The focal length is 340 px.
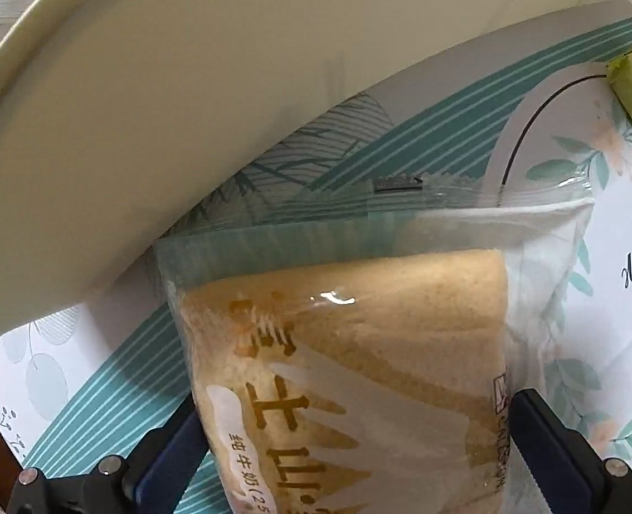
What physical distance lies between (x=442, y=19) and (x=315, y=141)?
0.062 metres

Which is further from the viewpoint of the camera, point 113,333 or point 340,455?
point 113,333

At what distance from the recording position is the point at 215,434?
8.3cm

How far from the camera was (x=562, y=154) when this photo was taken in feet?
0.281

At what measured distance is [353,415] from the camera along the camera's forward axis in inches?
3.08

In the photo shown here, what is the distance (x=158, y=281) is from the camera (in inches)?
3.97

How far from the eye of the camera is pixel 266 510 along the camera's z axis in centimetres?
8.1

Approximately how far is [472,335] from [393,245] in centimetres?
3.3

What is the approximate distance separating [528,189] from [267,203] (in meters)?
0.077

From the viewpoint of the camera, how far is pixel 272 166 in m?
0.097

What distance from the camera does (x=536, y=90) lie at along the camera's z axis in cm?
8.7

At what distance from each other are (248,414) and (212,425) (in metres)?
0.013

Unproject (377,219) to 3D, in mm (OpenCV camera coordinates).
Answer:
(17, -10, 93)

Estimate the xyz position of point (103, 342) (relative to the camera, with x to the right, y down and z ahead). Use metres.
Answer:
(-0.078, 0.028, 0.104)

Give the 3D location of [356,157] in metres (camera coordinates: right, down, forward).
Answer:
(0.011, -0.028, 0.094)

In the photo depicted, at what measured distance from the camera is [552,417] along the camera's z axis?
0.227 feet

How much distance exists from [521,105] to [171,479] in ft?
0.486

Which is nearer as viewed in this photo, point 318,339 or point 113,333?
point 318,339

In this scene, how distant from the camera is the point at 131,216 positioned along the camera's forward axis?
10.1 cm

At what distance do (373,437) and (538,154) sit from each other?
96mm
